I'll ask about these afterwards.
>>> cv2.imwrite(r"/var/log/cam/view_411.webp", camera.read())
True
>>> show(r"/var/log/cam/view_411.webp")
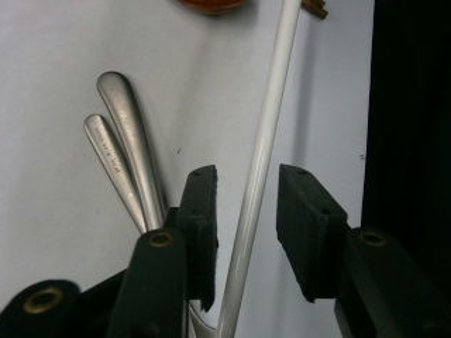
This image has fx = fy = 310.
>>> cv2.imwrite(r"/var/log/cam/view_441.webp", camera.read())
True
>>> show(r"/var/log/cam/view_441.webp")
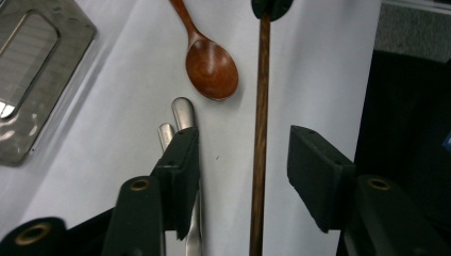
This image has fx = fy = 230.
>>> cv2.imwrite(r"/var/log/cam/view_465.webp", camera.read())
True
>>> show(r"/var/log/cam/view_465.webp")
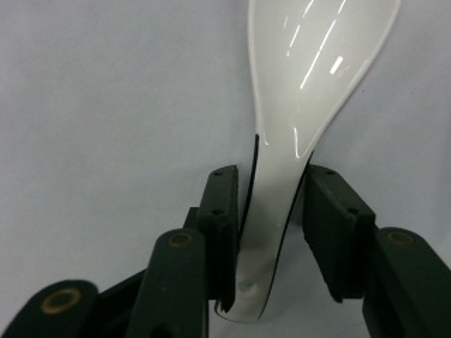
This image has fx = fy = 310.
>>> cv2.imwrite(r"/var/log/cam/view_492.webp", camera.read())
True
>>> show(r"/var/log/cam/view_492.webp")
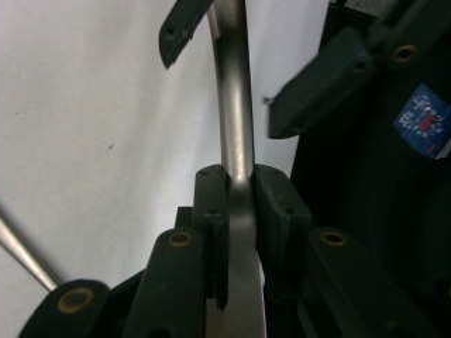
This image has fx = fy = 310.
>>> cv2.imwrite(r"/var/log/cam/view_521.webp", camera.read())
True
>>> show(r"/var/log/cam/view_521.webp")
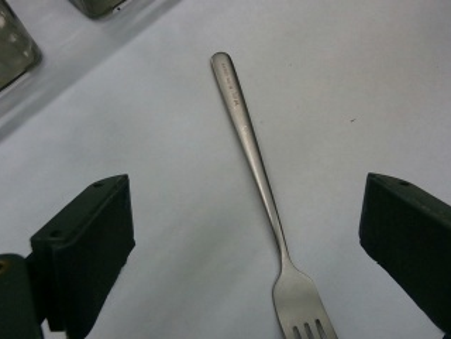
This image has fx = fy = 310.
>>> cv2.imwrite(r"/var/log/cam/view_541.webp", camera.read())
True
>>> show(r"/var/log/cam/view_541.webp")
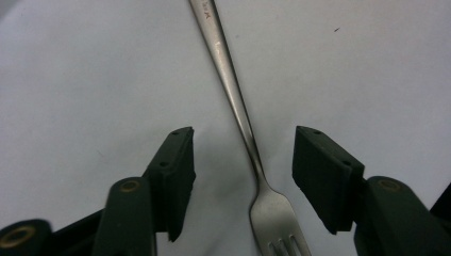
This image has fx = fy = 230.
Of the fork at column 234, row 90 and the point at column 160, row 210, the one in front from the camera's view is the point at column 160, row 210.
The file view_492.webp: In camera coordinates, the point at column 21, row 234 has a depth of 0.15 m.
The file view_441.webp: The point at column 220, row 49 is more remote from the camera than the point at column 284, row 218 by 0.03 m.
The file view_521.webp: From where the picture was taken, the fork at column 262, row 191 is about 0.17 m away.
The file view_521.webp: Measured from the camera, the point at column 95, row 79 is 0.18 m away.
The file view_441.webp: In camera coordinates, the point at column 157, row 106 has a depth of 0.21 m.
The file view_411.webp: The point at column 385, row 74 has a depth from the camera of 0.23 m.
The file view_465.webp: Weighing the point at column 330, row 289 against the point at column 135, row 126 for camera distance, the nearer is the point at column 330, row 289.
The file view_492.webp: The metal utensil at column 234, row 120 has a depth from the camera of 0.09 m.
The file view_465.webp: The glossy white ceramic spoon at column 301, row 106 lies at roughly 0.09 m from the camera.
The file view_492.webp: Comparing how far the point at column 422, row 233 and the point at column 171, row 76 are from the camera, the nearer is the point at column 171, row 76.
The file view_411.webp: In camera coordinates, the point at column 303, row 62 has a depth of 0.18 m.
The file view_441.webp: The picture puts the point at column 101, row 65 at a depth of 0.22 m.
